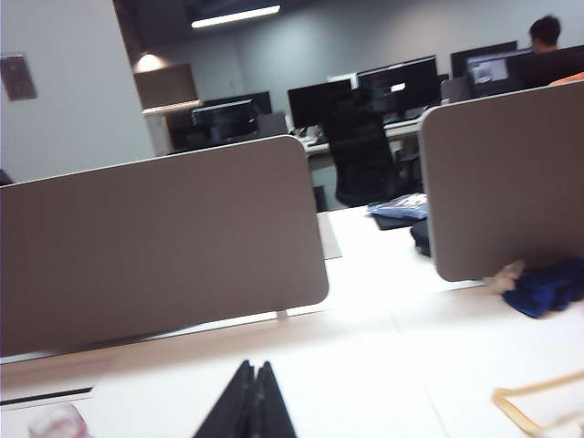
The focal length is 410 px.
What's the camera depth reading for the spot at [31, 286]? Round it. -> 76 centimeters.
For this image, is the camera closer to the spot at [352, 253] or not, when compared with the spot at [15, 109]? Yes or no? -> Yes.
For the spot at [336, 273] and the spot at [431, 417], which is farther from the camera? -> The spot at [336, 273].
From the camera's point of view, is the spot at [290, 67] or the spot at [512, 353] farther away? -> The spot at [290, 67].
